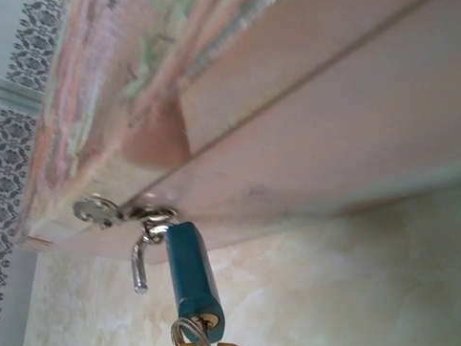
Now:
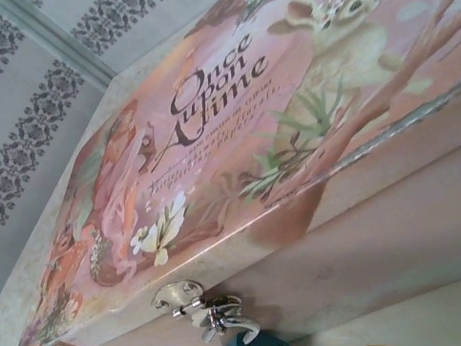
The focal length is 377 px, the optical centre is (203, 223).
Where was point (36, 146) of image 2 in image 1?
[11, 198]
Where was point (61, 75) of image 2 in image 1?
[12, 123]
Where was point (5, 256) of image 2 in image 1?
[16, 315]
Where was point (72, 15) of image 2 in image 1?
[1, 59]
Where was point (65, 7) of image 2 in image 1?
out of view
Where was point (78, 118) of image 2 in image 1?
hidden
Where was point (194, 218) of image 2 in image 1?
moved
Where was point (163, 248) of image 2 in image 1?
moved
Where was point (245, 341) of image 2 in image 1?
moved
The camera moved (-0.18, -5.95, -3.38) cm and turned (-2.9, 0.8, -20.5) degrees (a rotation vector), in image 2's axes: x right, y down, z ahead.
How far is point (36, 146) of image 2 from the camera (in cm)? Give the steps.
Same point in image 1: (11, 198)
Lens distortion: small
Without the rotation = (11, 198) rotated by (2.9, -0.8, 20.5) degrees = (27, 111)
Disparity in y = 111 − 146 = -35 px
Pixels from centre = 111 − 223 = -112 px
Depth = (focal length × move down − pixels from centre × move ahead) / disparity = (377 × (-5.95) − (-112) × (-3.38)) / (-35) = (-2243.15 − 378.56) / (-35) = -2621.71 / (-35) = 74.9 cm
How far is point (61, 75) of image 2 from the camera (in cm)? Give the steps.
Same point in image 1: (12, 123)
Lens distortion: small
Without the rotation = (12, 123) rotated by (2.9, -0.8, 20.5) degrees = (54, 38)
Disparity in y = 38 − 75 = -37 px
Pixels from centre = 38 − 223 = -185 px
Depth = (focal length × move down − pixels from centre × move ahead) / disparity = (377 × (-5.95) − (-185) × (-3.38)) / (-37) = (-2243.15 − 625.3) / (-37) = -2868.45 / (-37) = 77.5 cm
